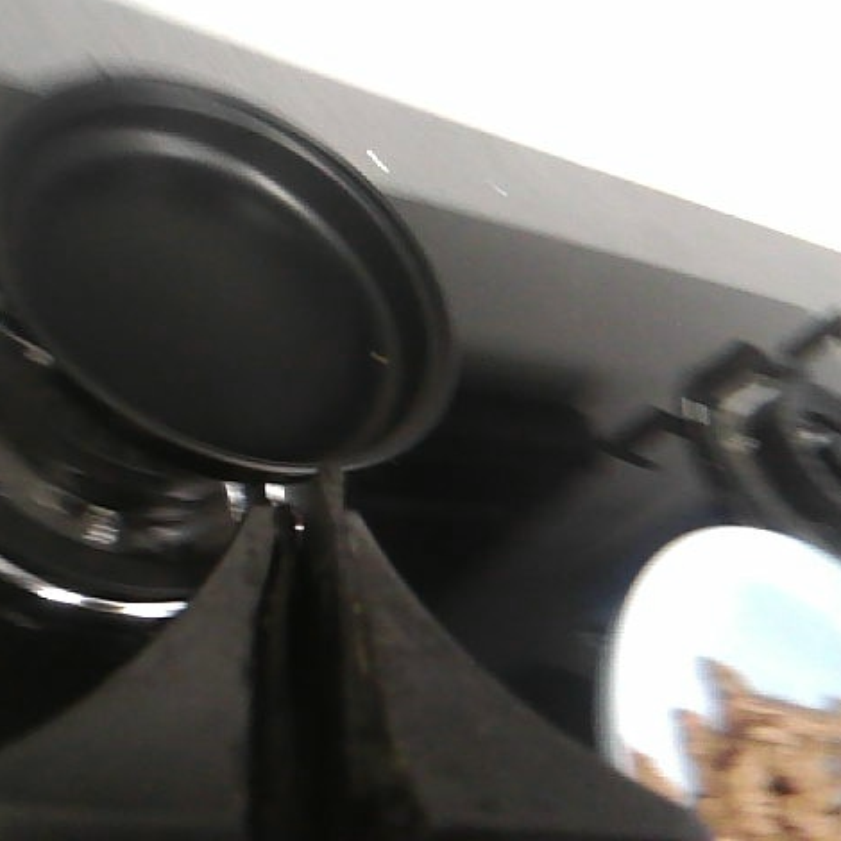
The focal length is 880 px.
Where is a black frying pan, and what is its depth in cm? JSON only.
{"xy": [215, 276], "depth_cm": 32.5}
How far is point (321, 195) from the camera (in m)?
0.347
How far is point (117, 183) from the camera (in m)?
0.319
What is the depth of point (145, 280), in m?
0.306
